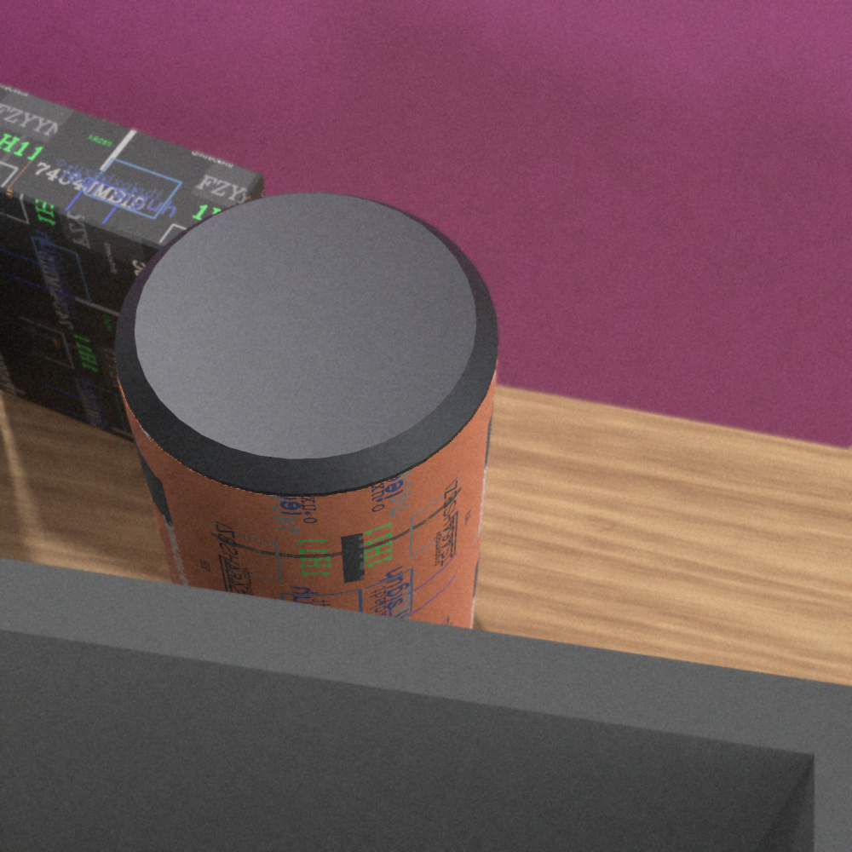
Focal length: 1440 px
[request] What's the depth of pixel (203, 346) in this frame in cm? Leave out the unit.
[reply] 24.0
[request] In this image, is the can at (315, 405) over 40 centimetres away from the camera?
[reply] no
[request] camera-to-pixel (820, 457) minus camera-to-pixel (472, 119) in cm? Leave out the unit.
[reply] -24.7
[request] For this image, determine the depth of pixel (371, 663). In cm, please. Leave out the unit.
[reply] 15.5
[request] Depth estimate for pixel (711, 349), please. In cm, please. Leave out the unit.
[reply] 71.4
